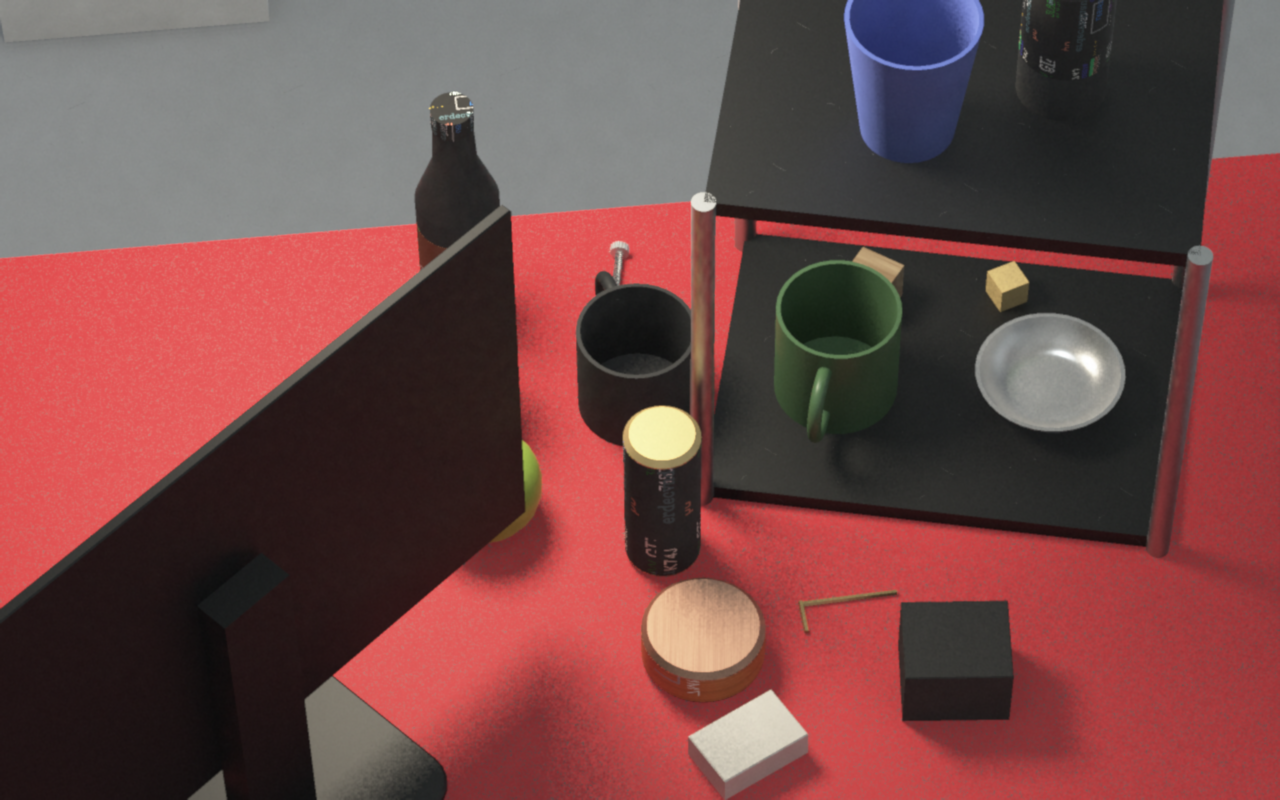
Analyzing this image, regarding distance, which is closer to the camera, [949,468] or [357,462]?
[357,462]

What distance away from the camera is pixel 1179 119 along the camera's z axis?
289.1 cm

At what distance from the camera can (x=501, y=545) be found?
10.113ft

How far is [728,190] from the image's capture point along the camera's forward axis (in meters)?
2.86

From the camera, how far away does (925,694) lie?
2964mm

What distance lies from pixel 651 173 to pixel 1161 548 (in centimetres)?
152.1

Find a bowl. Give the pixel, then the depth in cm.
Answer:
[1050, 372], 315.0 cm

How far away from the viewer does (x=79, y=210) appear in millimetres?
4480

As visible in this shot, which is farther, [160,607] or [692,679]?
[692,679]

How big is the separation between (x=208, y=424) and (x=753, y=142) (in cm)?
50.3

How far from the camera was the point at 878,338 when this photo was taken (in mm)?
3151

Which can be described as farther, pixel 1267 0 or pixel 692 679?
pixel 1267 0

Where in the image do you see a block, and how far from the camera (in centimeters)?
(1007, 286), 317.5 centimeters

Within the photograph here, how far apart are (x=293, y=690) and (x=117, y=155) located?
1.79 m

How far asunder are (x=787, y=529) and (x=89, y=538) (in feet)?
2.17

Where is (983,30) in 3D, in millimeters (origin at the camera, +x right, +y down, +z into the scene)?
(229, -247, 2940)

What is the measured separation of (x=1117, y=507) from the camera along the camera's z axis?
308.2 centimetres

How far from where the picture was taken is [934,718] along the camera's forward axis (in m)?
2.99

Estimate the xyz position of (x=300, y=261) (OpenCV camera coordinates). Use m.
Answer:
(-0.250, -0.102, 3.240)
